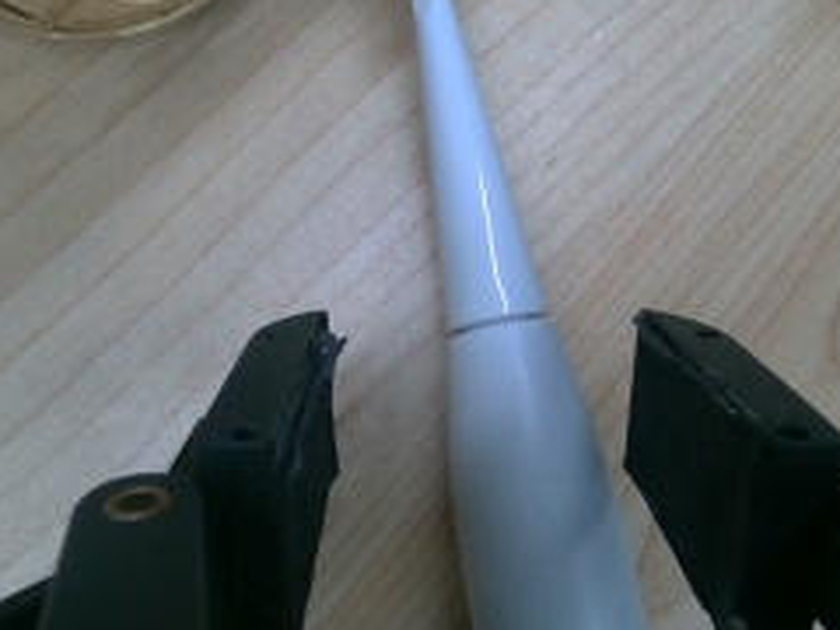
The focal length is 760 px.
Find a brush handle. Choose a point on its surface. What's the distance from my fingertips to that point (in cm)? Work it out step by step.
Where the fingertips would meet: at (467, 379), depth ≈ 11.4 cm
Brush handle: at (547, 568), depth ≈ 10.4 cm
Ahead = object depth - fingertip depth = 10.4 - 11.4 = -1.0 cm
Right of the fingertips ≈ 1.0 cm
Down from the fingertips ≈ 2.5 cm
Total distance = √(ahead² + right² + down²) = √((-1.0)² + 1.0² + 2.5²) = 2.9 cm
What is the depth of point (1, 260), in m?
0.13
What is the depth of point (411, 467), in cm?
12.6
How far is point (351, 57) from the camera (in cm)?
13.6
